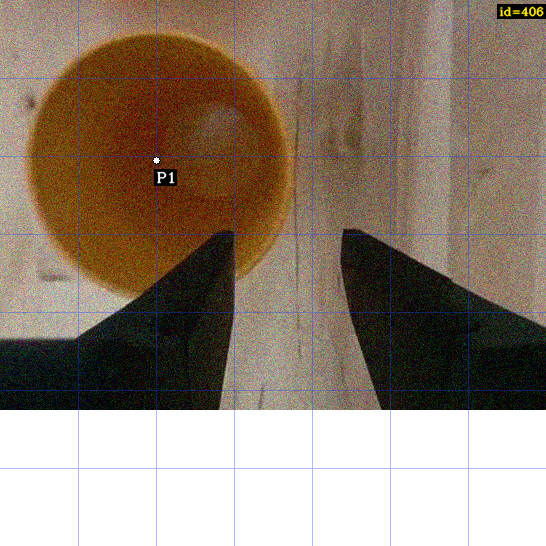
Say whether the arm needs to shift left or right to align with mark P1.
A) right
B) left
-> B
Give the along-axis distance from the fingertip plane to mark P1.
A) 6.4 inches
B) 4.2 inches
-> B
